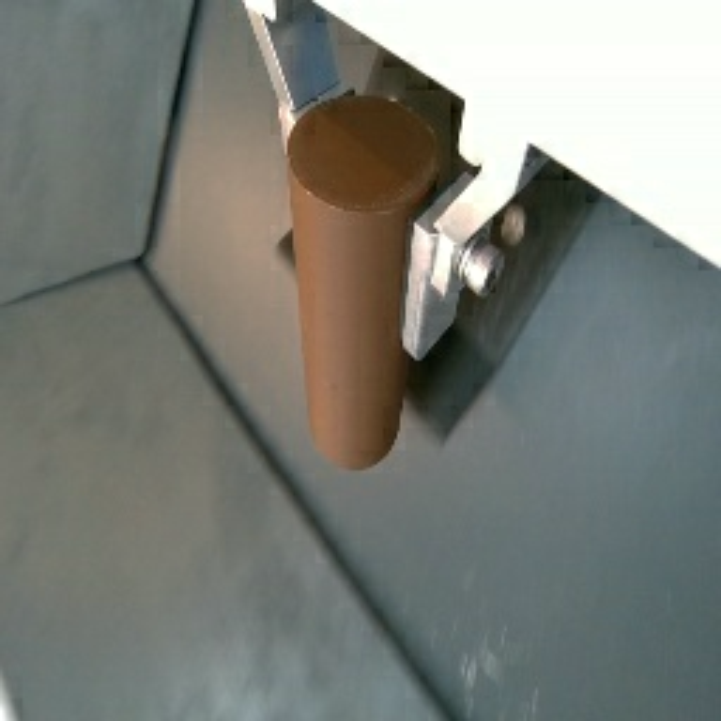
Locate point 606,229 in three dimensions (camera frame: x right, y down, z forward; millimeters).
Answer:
(107, -41, 183)

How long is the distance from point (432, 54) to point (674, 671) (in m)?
0.22

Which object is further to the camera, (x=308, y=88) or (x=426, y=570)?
(x=426, y=570)

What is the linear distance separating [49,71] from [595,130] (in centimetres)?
36.9

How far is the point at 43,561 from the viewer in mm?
309

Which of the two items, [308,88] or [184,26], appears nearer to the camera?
[308,88]

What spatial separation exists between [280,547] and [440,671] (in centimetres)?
11.7

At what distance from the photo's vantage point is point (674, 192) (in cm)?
6.2

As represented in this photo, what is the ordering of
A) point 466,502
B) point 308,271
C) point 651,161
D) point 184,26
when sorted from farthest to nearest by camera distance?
point 184,26 → point 466,502 → point 308,271 → point 651,161

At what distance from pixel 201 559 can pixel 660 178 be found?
30.3 centimetres

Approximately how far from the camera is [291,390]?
0.30 metres

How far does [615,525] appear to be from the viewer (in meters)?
0.20

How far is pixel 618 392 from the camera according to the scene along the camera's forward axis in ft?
0.62

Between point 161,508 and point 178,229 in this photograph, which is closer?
point 161,508

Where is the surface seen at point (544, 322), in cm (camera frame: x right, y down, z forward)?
(8.9, -1.3, 20.3)

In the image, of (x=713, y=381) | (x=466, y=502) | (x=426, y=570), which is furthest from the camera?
(x=426, y=570)

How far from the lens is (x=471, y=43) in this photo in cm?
7.5

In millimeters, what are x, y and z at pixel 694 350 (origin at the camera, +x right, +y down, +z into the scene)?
(135, -3, 172)

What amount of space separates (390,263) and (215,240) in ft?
0.80

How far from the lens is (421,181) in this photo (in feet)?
0.35

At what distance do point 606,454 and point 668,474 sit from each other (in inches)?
0.91

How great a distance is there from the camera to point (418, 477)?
0.25 metres

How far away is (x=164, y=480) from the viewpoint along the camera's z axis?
1.044 ft
